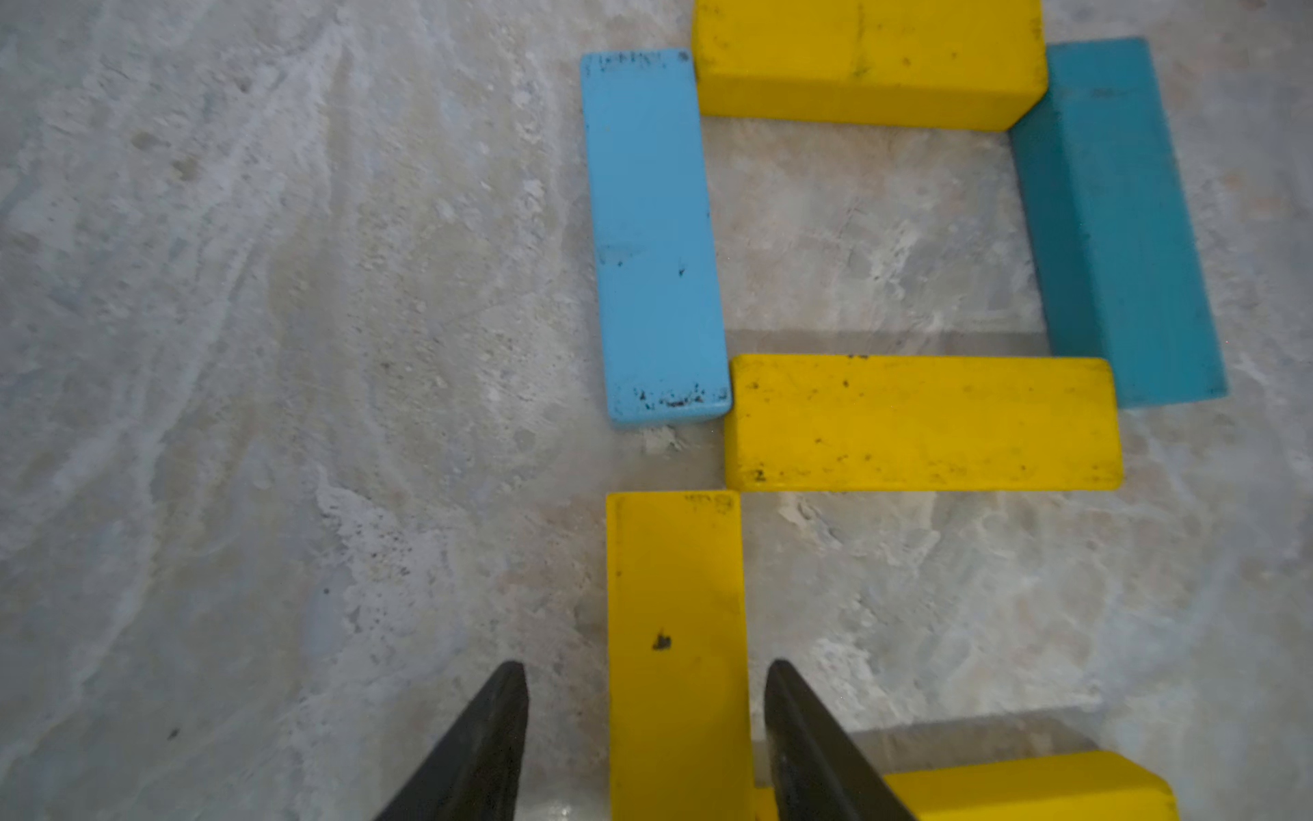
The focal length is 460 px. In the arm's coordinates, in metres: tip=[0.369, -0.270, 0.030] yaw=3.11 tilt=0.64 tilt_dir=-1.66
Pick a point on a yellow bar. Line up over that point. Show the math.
Yellow bar: pixel (674, 604)
Spot straight below the gripper: (647, 673)
Offset right in the image ≈ 0.006 m
Offset up in the image ≈ 0.013 m
Image right, in the arm's axes = (cos(yaw), sin(yaw)) = (cos(3.11), sin(3.11)) = (-1.000, 0.032)
Image up, in the arm's axes = (-sin(yaw), cos(yaw)) = (-0.032, -1.000)
Move = offset right · image right + offset up · image up = 0.006 · (-1.000, 0.032) + 0.013 · (-0.032, -1.000) = (-0.006, -0.013) m
New position = tip + move = (0.369, -0.270) + (-0.006, -0.013) = (0.363, -0.283) m
Distance to move = √((-0.006)² + (-0.013)²) = 0.014 m
Lined up before moving (within 0.02 m)? 0.014 < 0.02, so yes
